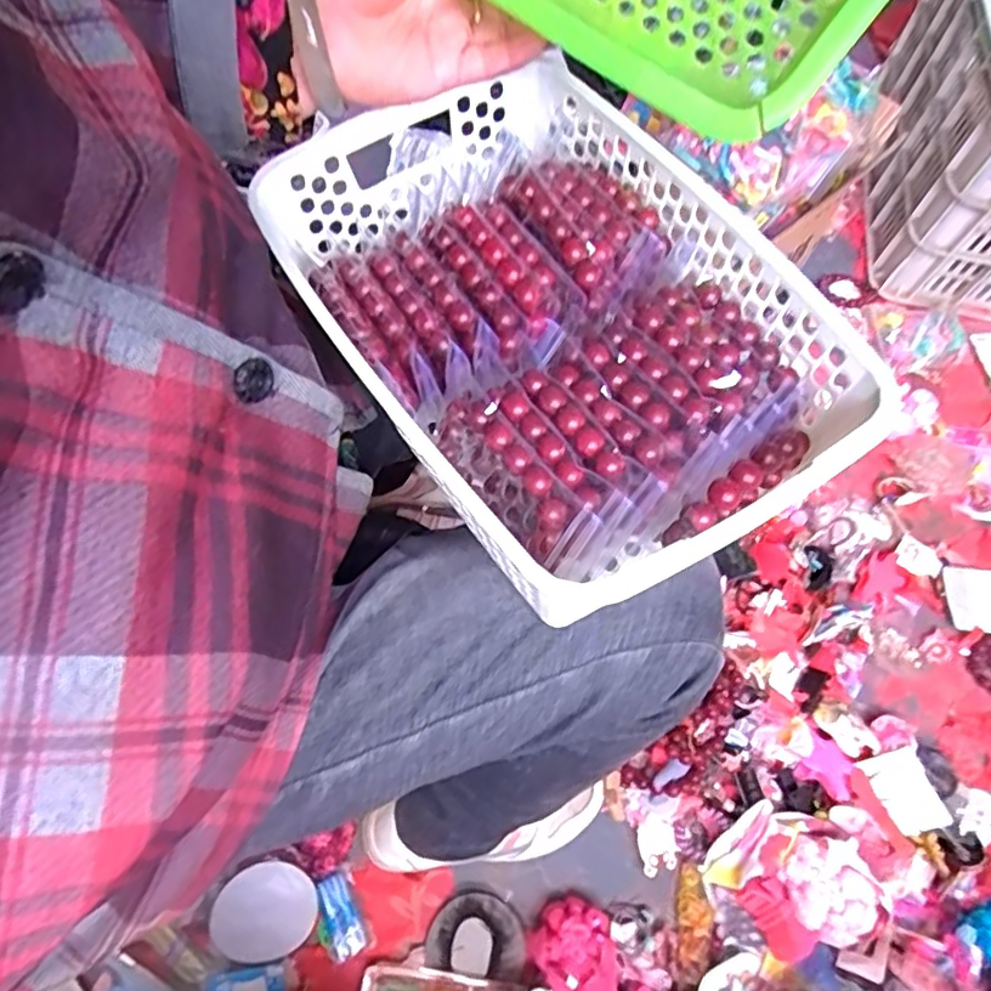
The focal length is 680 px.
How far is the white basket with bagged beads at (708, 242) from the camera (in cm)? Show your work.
Edges: (399, 105), (726, 548)
True size ≈ 28.2 cm
Size in the image = √((726 − 399)² + (548 − 105)²) = 551 px
Distance from the camera = focal length × true size ÷ size in the image = 680 × 28.2 ÷ 551 = 34.8 cm
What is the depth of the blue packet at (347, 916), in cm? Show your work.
Edges: (323, 878), (354, 958)
True size ≈ 8.2 cm
Size in the image = √((354 − 323)² + (958 − 878)²) = 86 px
Distance from the camera = focal length × true size ÷ size in the image = 680 × 8.2 ÷ 86 = 64.8 cm
